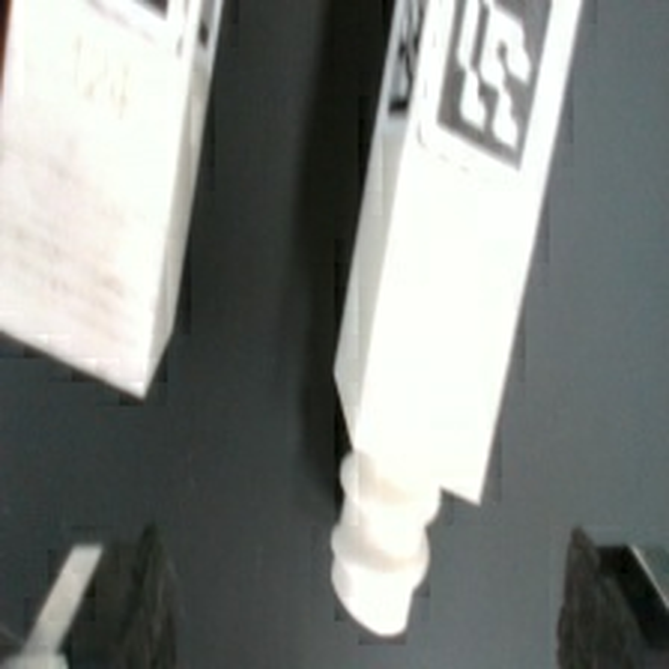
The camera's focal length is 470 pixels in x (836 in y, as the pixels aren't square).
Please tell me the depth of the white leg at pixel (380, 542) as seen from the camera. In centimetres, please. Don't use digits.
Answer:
eleven centimetres
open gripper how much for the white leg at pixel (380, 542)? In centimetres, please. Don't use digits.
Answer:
two centimetres
